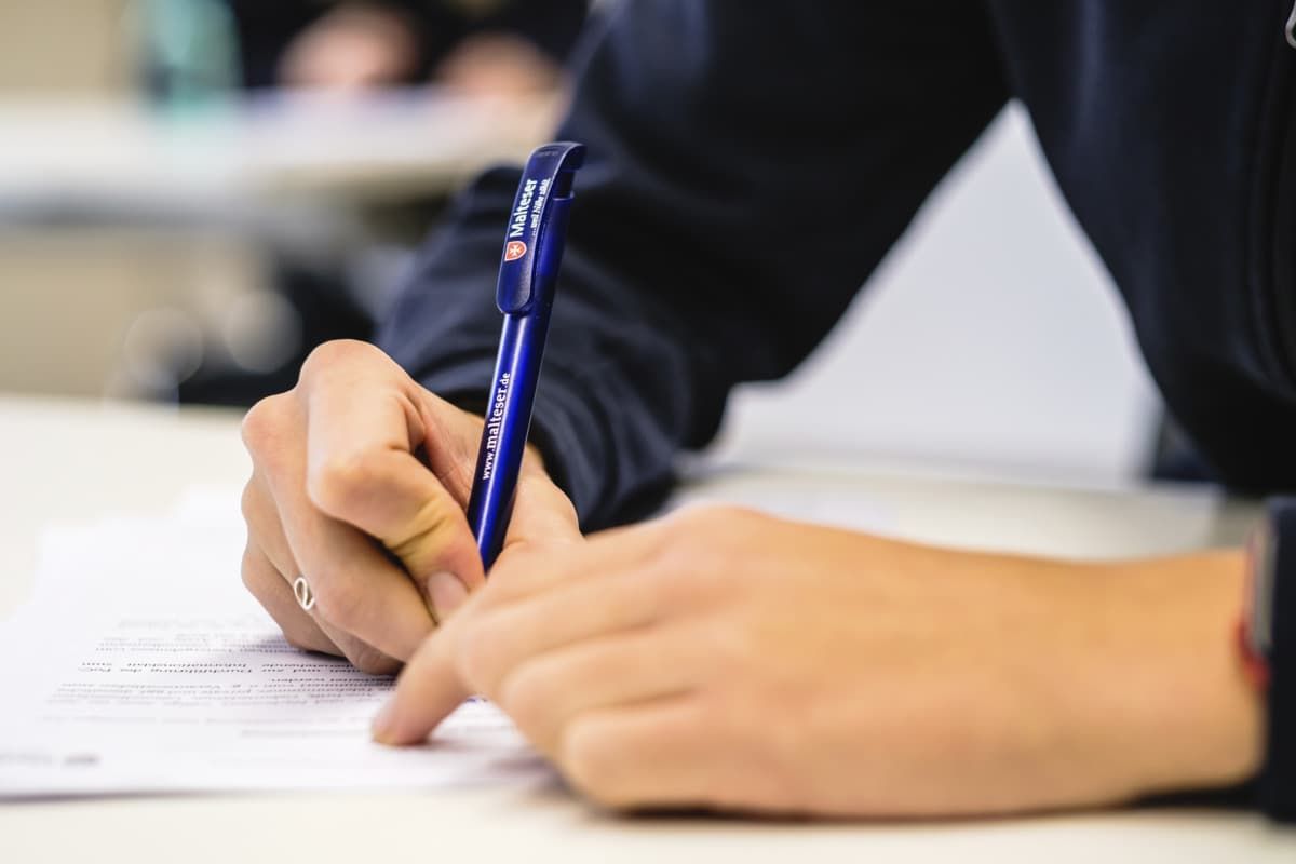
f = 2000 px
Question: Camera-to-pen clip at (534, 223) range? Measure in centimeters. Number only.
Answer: 47.6

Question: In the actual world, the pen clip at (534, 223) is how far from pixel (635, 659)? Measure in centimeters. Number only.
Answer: 12.7

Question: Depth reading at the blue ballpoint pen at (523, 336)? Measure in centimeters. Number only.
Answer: 48.8

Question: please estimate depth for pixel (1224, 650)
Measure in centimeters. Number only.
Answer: 39.7

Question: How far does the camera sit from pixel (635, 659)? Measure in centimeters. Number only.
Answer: 39.6

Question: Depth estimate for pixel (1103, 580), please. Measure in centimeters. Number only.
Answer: 41.8

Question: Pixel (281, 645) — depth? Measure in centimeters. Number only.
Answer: 47.7

